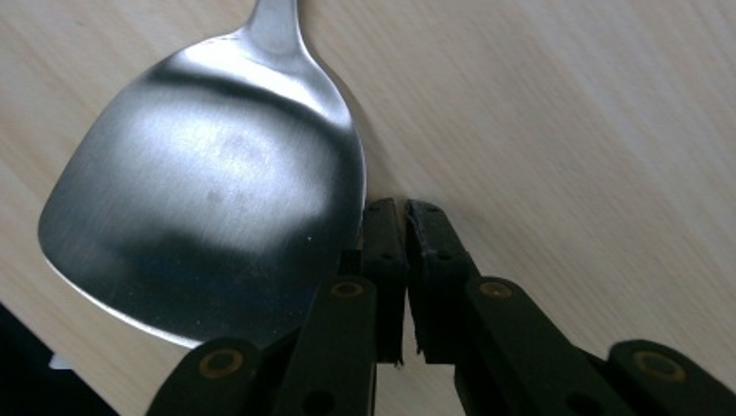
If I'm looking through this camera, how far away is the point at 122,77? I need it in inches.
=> 4.2 in.
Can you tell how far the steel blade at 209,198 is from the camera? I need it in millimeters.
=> 95 mm.
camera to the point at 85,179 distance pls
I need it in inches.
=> 3.8 in.
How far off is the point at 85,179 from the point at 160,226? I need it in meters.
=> 0.023 m.
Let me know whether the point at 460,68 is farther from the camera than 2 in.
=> Yes.
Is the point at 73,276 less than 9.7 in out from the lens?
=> Yes.
